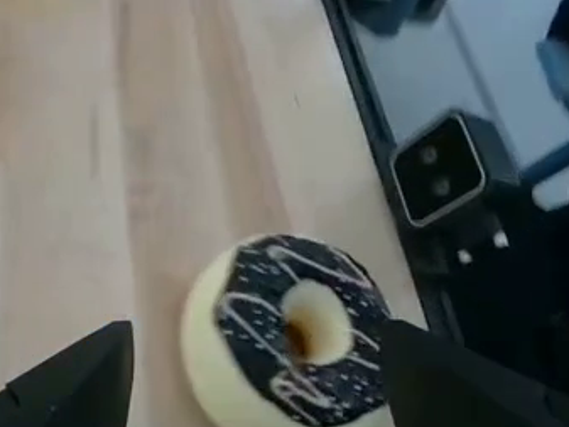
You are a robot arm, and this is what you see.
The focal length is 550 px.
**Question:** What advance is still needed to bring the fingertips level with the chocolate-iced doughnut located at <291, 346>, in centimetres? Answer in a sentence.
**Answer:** Along the gripper's pointing direction, the chocolate-iced doughnut located at <291, 346> lies ahead of the fingertips by 6.3 centimetres.

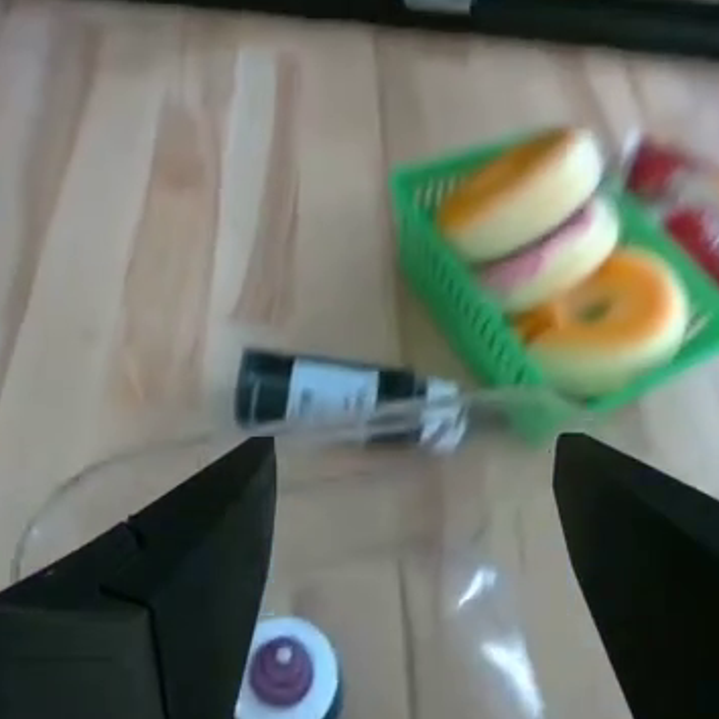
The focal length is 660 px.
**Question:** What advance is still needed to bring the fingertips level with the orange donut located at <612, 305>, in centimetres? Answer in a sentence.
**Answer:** Along the gripper's pointing direction, the orange donut located at <612, 305> lies ahead of the fingertips by 20.1 centimetres.

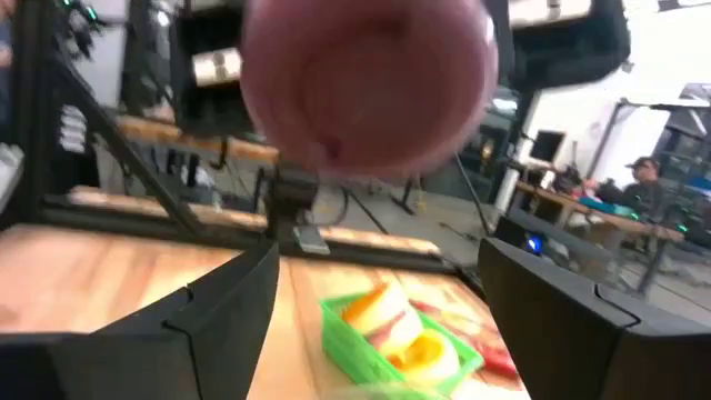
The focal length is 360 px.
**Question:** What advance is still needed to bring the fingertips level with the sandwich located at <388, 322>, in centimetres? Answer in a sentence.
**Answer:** Along the gripper's pointing direction, the sandwich located at <388, 322> lies ahead of the fingertips by 20.7 centimetres.

